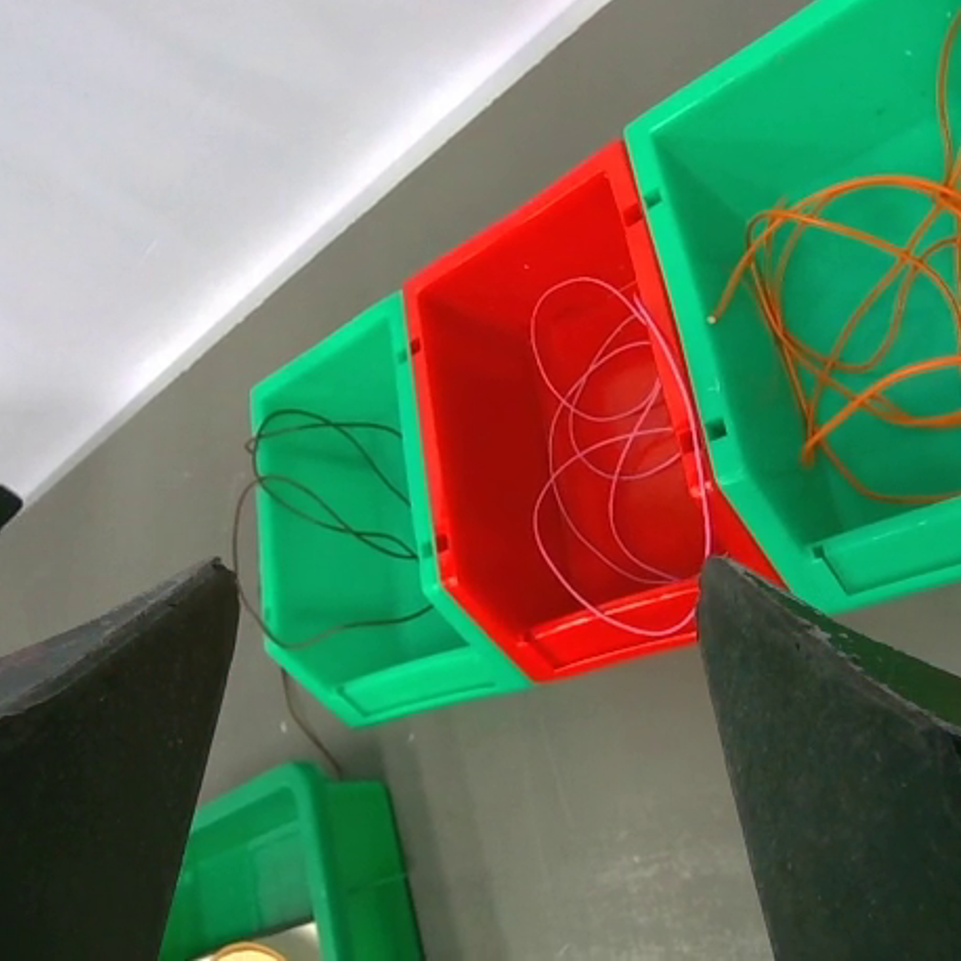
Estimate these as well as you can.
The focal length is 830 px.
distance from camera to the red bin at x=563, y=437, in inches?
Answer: 15.6
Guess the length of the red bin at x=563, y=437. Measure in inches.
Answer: 7.2
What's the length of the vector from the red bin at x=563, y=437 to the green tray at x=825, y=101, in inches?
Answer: 7.0
